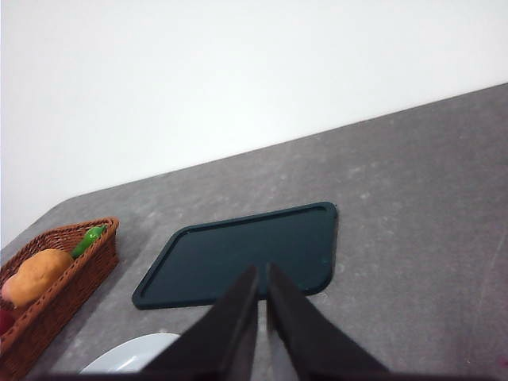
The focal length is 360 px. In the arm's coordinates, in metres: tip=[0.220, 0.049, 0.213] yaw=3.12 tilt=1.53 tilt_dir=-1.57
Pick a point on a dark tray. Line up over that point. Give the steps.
Dark tray: pixel (239, 254)
Where the gripper would land: below the picture
Offset right in the picture: about -0.102 m
Offset up in the picture: about 0.298 m
Picture right, in the arm's axes = (cos(yaw), sin(yaw)) = (cos(3.12), sin(3.12)) = (-1.000, 0.022)
Picture up, in the arm's axes = (-sin(yaw), cos(yaw)) = (-0.022, -1.000)
Move = offset right * picture right + offset up * picture up = -0.102 * (-1.000, 0.022) + 0.298 * (-0.022, -1.000) = (0.095, -0.300) m
Target = tip + move = (0.220, 0.049) + (0.095, -0.300) = (0.315, -0.251) m
Length of the move = sqrt(0.095^2 + (-0.300)^2) = 0.315 m
Already lined up (within 0.02 m)? 0.315 >= 0.02, so no
